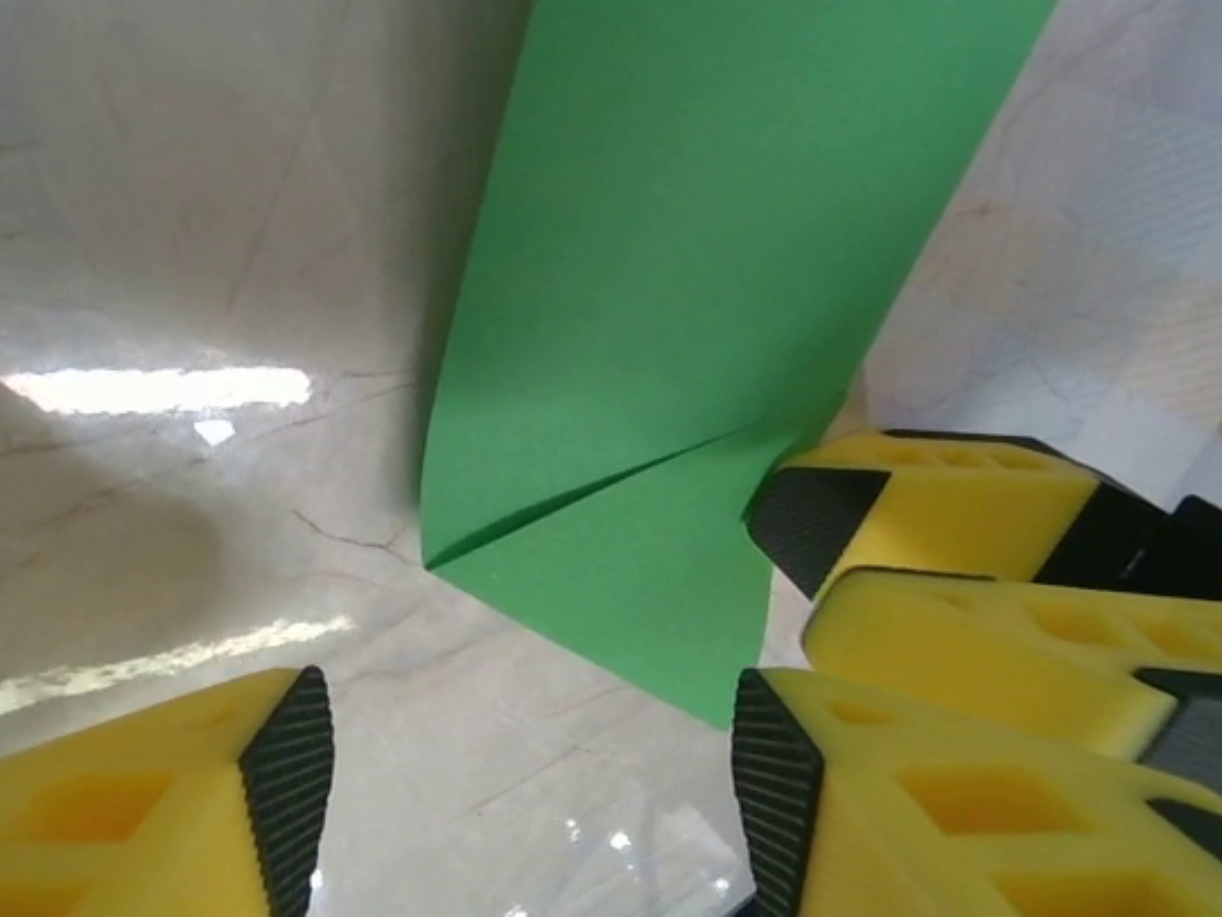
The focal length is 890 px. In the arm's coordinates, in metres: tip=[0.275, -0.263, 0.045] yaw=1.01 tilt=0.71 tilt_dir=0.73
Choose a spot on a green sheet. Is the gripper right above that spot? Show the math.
Green sheet: at (784, 23)
Spot straight below the gripper: (385, 558)
Offset right in the image ≈ 0.058 m
Offset up in the image ≈ 0.055 m
Image right, in the arm's axes = (cos(yaw), sin(yaw)) = (cos(1.01), sin(1.01)) = (0.532, 0.847)
Image up, in the arm's axes = (-sin(yaw), cos(yaw)) = (-0.847, 0.532)
Move = offset right * image right + offset up * image up = 0.058 * (0.532, 0.847) + 0.055 * (-0.847, 0.532) = (-0.016, 0.078) m
Target = tip + move = (0.275, -0.263) + (-0.016, 0.078) = (0.259, -0.185) m
Distance to move = sqrt((-0.016)^2 + 0.078^2) = 0.080 m
Lined up (within 0.02 m)? 0.080 >= 0.02, so no
